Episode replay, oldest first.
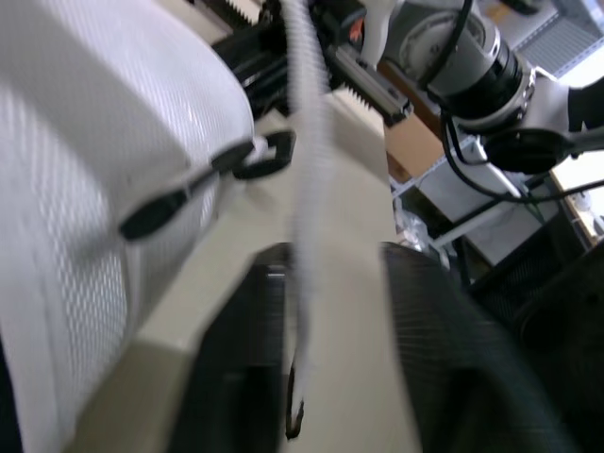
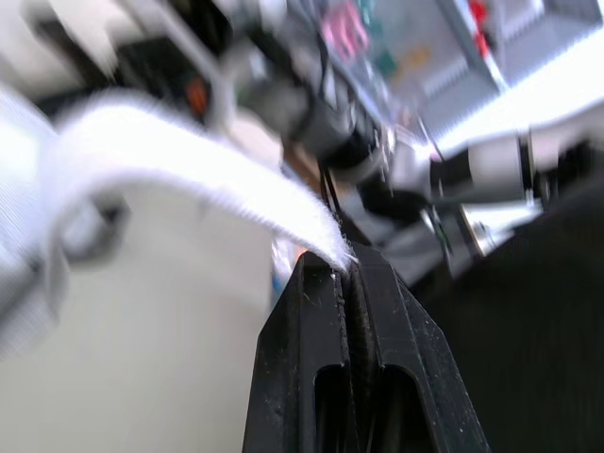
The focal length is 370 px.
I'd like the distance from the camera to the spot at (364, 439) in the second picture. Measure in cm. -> Estimated at 6.2 cm.
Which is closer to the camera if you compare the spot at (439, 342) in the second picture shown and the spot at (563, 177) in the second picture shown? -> Going with the spot at (439, 342) in the second picture shown.
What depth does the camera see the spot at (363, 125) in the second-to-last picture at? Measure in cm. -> It's 35.5 cm away.
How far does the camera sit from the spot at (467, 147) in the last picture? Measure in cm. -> The camera is 33.8 cm from the spot at (467, 147) in the last picture.
